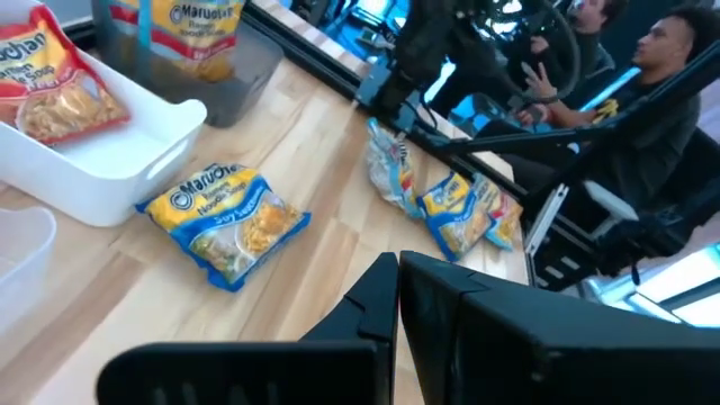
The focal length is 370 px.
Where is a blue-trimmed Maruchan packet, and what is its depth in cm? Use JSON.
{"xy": [221, 213], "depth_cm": 35.8}
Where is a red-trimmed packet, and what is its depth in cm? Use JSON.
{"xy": [59, 105], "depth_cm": 32.0}
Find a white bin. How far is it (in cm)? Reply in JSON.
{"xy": [28, 225], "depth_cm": 29.6}
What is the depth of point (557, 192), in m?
0.733
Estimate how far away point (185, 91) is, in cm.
45.4
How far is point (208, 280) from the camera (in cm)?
33.0
